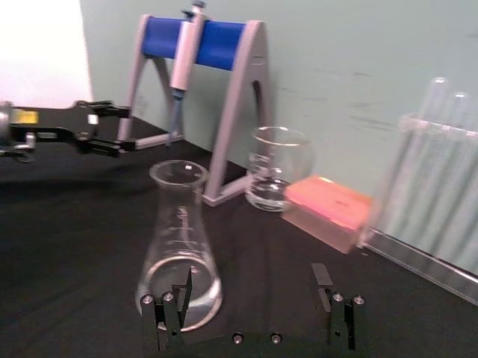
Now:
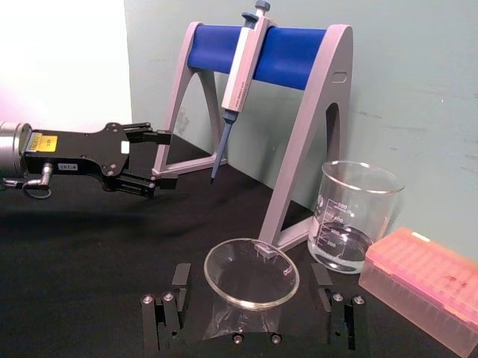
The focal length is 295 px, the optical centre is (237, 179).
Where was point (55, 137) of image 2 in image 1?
[34, 112]
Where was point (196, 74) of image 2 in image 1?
[150, 61]
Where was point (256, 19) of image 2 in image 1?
[193, 14]
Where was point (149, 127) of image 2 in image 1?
[110, 103]
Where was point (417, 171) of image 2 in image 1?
[322, 131]
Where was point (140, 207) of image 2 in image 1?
[108, 174]
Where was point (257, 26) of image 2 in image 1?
[195, 20]
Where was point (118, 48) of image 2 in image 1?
[74, 36]
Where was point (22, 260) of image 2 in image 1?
[12, 215]
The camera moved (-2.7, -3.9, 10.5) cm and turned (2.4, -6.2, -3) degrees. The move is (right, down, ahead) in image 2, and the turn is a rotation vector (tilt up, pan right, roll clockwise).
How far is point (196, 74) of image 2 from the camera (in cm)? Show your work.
Same point in image 1: (150, 61)
Lens distortion: small
Corrected for the turn = (150, 61) rotated by (-2.4, 6.2, 3) degrees = (190, 74)
Shift in x = 190 - 196 = -6 px, too small to triangulate
Depth by eye ≈ 67.5 cm
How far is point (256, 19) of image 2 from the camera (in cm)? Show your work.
Same point in image 1: (193, 14)
Lens distortion: small
Corrected for the turn = (193, 14) rotated by (-2.4, 6.2, 3) degrees = (234, 30)
Shift in x = 234 - 256 = -22 px
Pixels from centre = 234 - 237 = -3 px
Depth = (focal length × move right - pixels from centre × move ahead) / shift = (295 × (-2.7) - (-3) × 10.5) / (-22) = (-796.5 - (-31.5)) / (-22) = -765 / (-22) = 34.8 cm
